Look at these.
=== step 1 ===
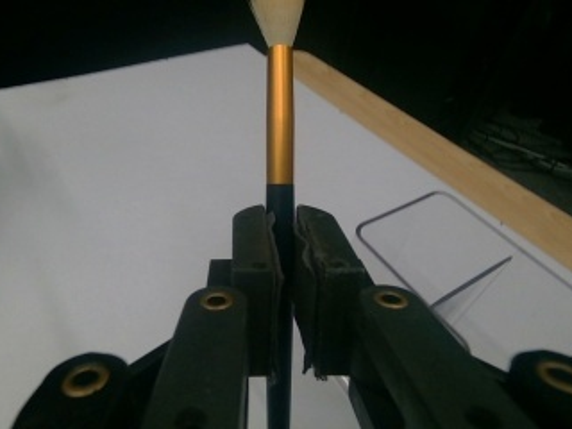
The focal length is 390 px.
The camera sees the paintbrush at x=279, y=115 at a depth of 8.9 cm.
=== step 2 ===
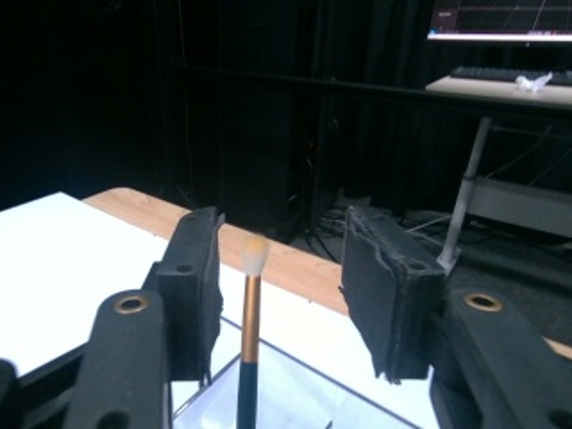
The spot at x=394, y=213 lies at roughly 213.4 cm from the camera.
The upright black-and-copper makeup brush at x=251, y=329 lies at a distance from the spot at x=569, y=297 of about 181.8 cm.
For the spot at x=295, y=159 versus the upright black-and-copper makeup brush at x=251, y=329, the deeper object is the spot at x=295, y=159.
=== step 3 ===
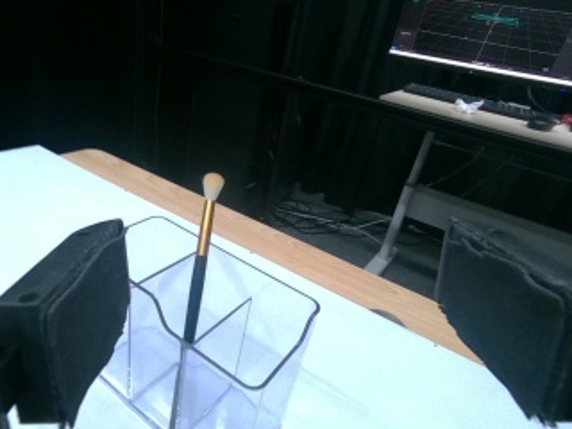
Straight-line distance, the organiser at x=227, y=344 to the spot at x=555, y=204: 181.4 cm.
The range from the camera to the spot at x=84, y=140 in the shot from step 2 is 119.1 cm.
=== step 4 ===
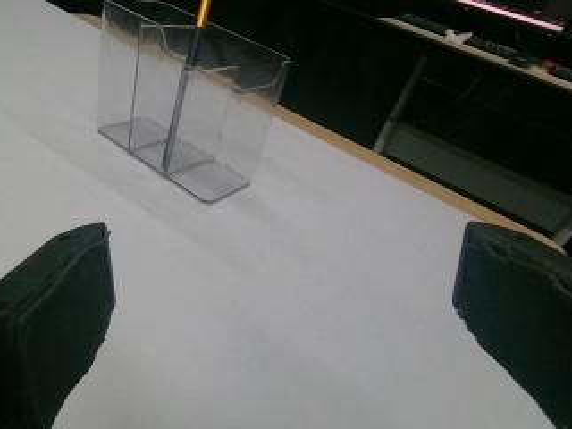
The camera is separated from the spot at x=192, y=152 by 26.2 cm.
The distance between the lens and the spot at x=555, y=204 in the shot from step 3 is 166.2 cm.
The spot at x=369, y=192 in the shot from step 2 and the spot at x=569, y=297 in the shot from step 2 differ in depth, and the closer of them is the spot at x=569, y=297 in the shot from step 2.
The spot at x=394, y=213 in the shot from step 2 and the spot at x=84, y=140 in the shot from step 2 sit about 155.6 cm from each other.
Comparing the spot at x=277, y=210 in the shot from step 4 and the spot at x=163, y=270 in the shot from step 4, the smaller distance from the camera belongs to the spot at x=163, y=270 in the shot from step 4.
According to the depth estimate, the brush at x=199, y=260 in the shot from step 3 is 23.7 cm from the camera.
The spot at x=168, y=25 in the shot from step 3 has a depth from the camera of 137.9 cm.
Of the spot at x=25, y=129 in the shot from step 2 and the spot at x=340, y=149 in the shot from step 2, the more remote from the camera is the spot at x=340, y=149 in the shot from step 2.
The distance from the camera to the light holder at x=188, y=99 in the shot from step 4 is 24.7 cm.
